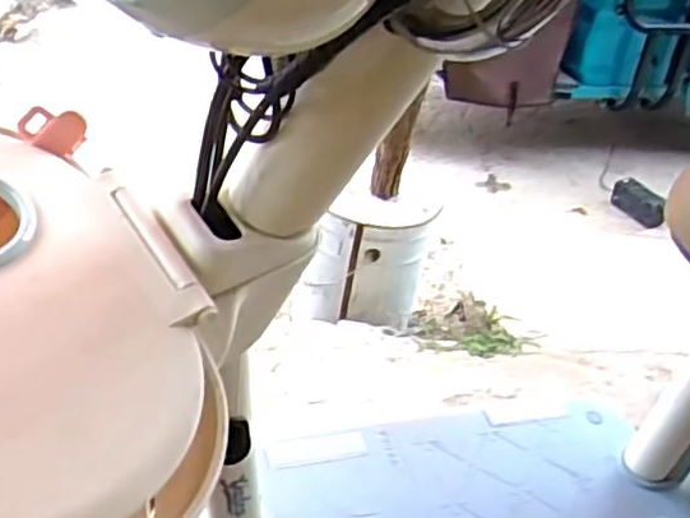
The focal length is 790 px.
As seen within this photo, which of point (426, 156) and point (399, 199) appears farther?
point (426, 156)

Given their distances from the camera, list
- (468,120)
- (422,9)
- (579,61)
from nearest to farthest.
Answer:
(422,9), (579,61), (468,120)

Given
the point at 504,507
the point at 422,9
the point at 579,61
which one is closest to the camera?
the point at 422,9

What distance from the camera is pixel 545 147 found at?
8.909 feet

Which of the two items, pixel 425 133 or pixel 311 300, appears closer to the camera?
pixel 311 300

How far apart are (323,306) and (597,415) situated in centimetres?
82.4

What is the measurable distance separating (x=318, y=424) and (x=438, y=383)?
0.229m

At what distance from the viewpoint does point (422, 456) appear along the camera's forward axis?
0.826 m

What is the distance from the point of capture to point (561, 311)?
177.7cm

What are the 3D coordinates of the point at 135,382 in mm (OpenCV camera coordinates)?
(-99, 58, 378)

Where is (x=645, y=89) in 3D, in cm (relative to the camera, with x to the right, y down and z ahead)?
(100.2, -56.2, 260.7)

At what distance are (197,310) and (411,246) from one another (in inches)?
47.33

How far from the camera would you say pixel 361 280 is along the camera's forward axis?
1578 mm

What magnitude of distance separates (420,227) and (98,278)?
120.2cm

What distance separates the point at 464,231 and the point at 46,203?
1.815m

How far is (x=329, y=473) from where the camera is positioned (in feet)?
2.577

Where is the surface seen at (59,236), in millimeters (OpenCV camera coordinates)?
(-152, -12, 428)

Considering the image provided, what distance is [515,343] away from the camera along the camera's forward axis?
1.540 metres

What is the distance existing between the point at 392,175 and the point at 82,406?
123.3cm

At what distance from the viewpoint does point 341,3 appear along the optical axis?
339 millimetres

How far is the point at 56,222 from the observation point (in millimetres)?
434

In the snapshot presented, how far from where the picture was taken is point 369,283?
1.582 metres

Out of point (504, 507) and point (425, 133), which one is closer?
point (504, 507)
